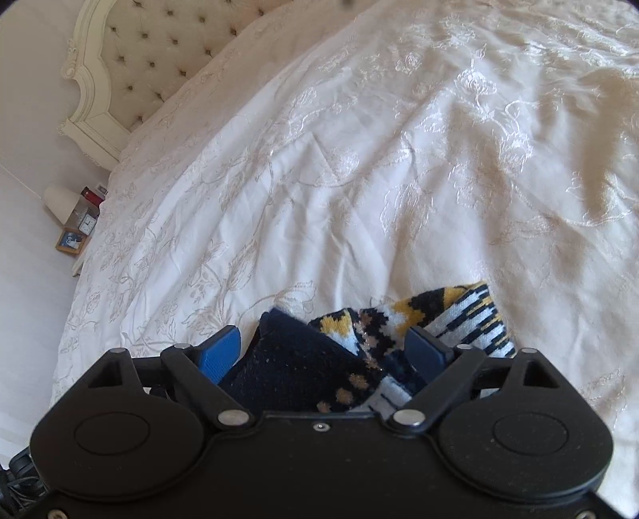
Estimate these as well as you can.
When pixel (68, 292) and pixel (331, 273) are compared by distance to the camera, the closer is pixel (331, 273).
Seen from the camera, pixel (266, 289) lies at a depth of 26.4 centimetres.
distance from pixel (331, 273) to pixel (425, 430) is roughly 18.5 centimetres
